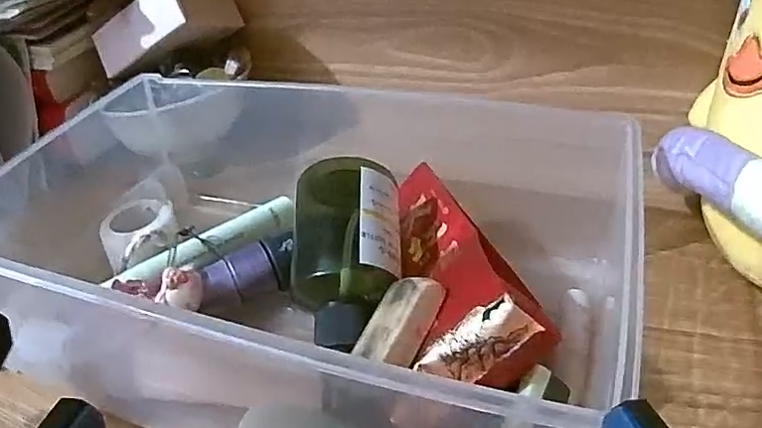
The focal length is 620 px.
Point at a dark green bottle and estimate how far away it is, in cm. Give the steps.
Location: (347, 201)
Edges: (293, 250), (399, 256)
Apparent size = √((399 - 293)² + (256 - 250)²) = 106 px
Real size ≈ 3.8 cm
Distance = focal length × real size / apparent size = 620 × 3.8 / 106 = 22.2 cm
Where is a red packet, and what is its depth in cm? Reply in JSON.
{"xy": [490, 331], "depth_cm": 17.5}
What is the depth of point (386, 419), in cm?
14.7
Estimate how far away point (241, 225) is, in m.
0.293
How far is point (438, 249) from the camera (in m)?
0.238
